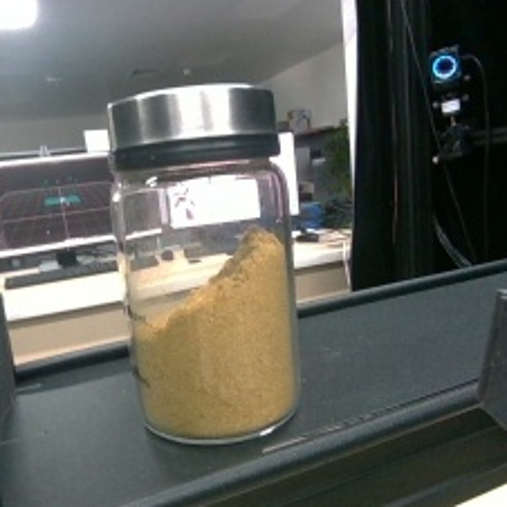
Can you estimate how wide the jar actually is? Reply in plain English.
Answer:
2.3 inches wide.
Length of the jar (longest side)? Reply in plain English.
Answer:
around 4.4 inches
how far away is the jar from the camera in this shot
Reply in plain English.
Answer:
It's 5.9 inches away.
